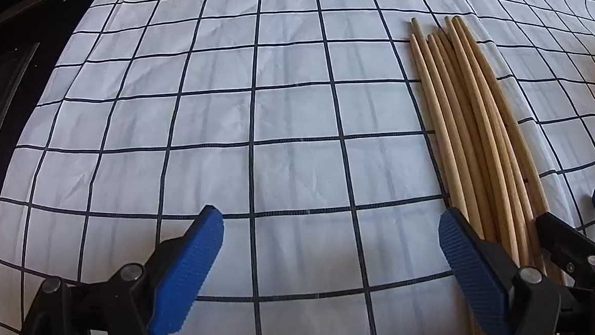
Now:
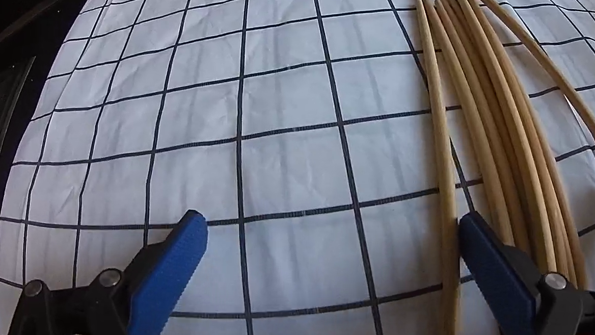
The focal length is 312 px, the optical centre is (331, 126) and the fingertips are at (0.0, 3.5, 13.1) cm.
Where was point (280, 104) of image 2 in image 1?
[289, 116]
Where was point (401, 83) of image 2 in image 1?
[395, 107]
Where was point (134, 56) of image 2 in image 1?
[147, 56]
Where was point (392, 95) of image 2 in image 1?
[387, 117]
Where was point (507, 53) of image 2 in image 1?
[490, 86]
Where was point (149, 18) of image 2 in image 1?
[162, 22]
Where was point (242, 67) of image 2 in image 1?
[254, 79]
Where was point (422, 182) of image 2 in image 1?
[410, 192]
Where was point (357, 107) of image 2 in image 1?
[357, 124]
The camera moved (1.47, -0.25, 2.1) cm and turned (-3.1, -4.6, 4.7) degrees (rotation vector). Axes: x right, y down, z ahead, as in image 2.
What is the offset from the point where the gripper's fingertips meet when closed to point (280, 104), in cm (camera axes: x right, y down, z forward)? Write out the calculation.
Same point in image 1: (289, 116)
Lens distortion: small
Corrected for the turn = (289, 116) rotated by (3.1, 4.6, -4.7) degrees = (313, 102)
Parallax in x = 313 − 280 = 33 px
Pixels from centre = 313 − 331 = -18 px
Depth = (focal length × move right − pixels from centre × move ahead) / parallax = (312 × 1.47 − (-18) × 2.1) / 33 = (458.64 − (-37.8)) / 33 = 496.44 / 33 = 15.0 cm
Right of the camera = (x − centre x) × depth / focal length = (280 − 331) × 15.0 / 312 = -2.5 cm
Down from the camera = (y − centre y) × depth / focal length = (104 − 126) × 15.0 / 312 = -1.1 cm
Offset = (right, down, depth) − fingertips = (-2.5, -1.1, 15.0) − (0.0, 3.5, 13.1) = (-2.5, -4.6, 1.9) cm
Would the fingertips close on that exact spot? no
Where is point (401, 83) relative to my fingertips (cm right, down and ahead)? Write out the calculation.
Same point in image 1: (395, 107)
Lens distortion: small
Corrected for the turn = (395, 107) rotated by (3.1, 4.6, -4.7) degrees = (419, 83)
Parallax in x = 419 − 401 = 18 px
Pixels from centre = 419 − 331 = 88 px
Depth = (focal length × move right − pixels from centre × move ahead) / parallax = (312 × 1.47 − 88 × 2.1) / 18 = (458.64 − 184.8) / 18 = 273.84 / 18 = 15.2 cm
Right of the camera = (x − centre x) × depth / focal length = (401 − 331) × 15.2 / 312 = 3.4 cm
Down from the camera = (y − centre y) × depth / focal length = (83 − 126) × 15.2 / 312 = -2.1 cm
Offset = (right, down, depth) − fingertips = (3.4, -2.1, 15.2) − (0.0, 3.5, 13.1) = (3.4, -5.6, 2.1) cm
Would the fingertips close on that exact spot? no
